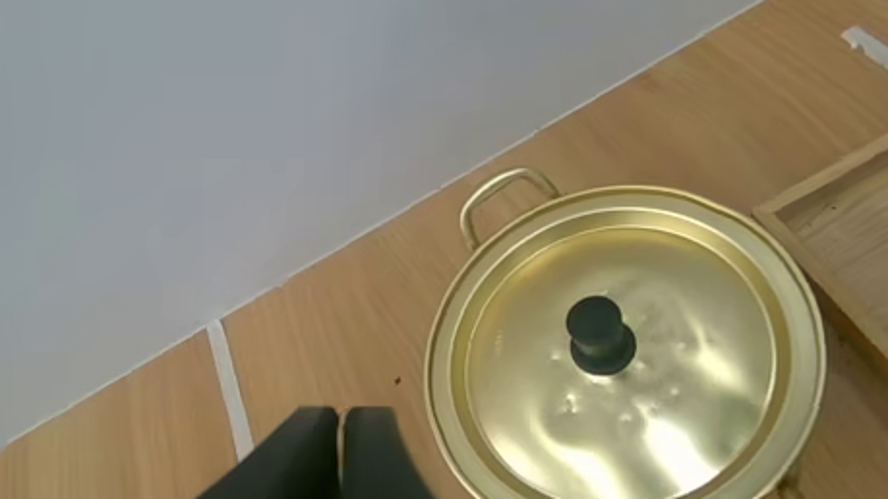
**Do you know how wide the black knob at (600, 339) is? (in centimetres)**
I'd say 2.4cm.

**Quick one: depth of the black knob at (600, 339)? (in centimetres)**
It's roughly 30.4cm from the lens.

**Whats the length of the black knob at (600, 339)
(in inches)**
Roughly 1.3in.

